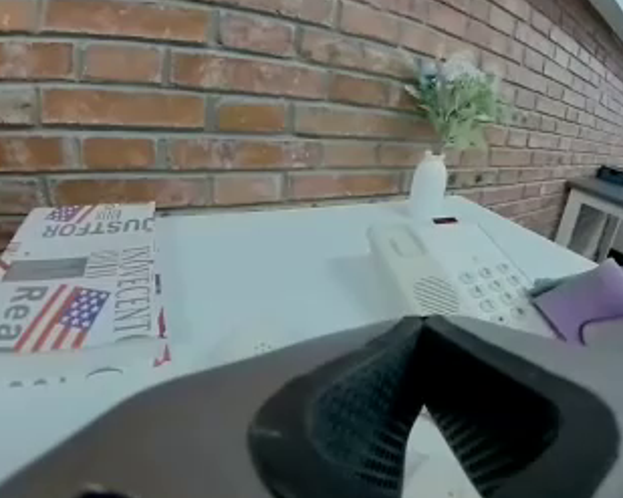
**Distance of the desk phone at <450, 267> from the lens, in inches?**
Maybe 11.9 inches.

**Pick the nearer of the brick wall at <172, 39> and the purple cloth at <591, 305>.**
The purple cloth, it seems.

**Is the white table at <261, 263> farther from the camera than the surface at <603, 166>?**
No

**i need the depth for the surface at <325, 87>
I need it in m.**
Around 0.458 metres.

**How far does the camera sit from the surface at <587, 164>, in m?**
It's 0.975 metres away.

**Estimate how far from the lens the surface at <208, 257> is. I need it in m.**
The camera is 0.404 metres from the surface at <208, 257>.

